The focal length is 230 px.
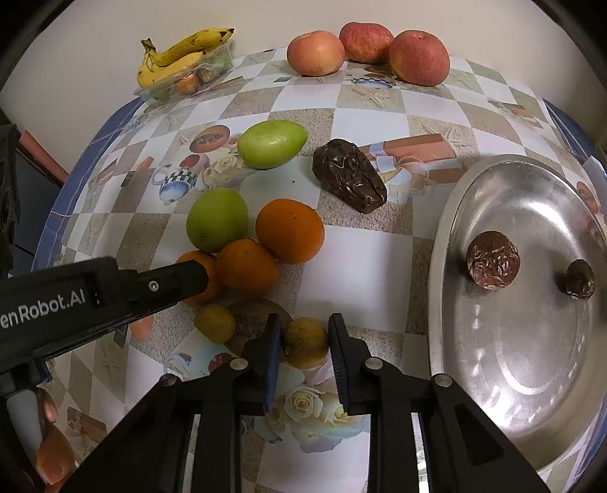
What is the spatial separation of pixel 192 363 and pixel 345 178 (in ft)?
0.508

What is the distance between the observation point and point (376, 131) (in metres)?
0.166

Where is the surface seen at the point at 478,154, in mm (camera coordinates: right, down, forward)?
(149, -90, 139)

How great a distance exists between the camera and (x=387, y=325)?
12.2 cm

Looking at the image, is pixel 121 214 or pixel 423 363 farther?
pixel 121 214

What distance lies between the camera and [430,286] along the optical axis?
0.094 metres

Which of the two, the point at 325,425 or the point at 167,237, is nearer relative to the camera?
the point at 325,425

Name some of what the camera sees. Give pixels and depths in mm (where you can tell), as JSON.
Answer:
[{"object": "green fruit", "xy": [216, 219], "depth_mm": 125}, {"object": "large date", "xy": [349, 175], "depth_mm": 131}, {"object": "steel plate", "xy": [531, 379]}, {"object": "tablecloth", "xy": [360, 273], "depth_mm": 135}, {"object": "small yellow fruit", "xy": [305, 341], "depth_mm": 107}]

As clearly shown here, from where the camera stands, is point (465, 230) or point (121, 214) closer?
point (465, 230)

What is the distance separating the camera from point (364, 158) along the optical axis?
0.141 meters

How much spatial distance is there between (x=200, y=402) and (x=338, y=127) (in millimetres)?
206

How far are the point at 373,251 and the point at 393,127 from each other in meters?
0.115

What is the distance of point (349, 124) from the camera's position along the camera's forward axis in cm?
17.3

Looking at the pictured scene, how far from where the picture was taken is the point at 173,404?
5.3cm

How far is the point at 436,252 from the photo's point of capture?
9.9 cm

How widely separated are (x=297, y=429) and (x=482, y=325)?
0.416 feet

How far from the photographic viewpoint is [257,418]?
11.5 cm

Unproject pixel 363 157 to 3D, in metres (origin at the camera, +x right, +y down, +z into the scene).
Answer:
(0.041, -0.069, 0.141)
